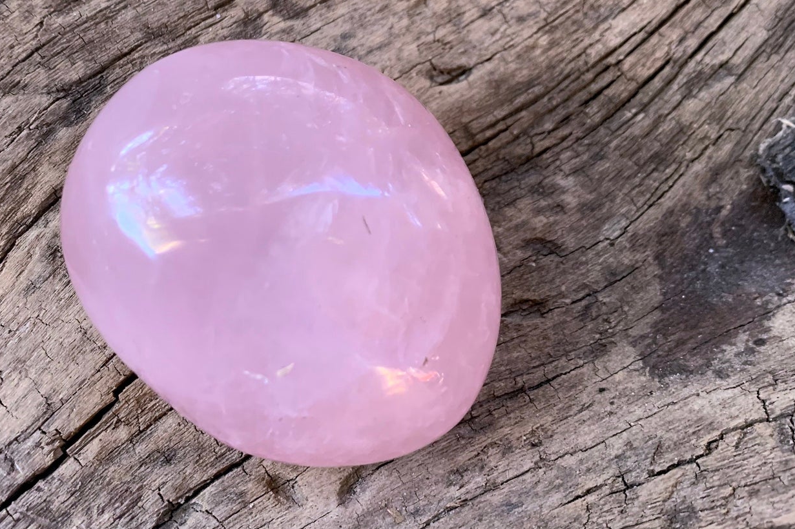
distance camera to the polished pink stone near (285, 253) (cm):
12
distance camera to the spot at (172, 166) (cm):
12
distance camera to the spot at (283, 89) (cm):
13
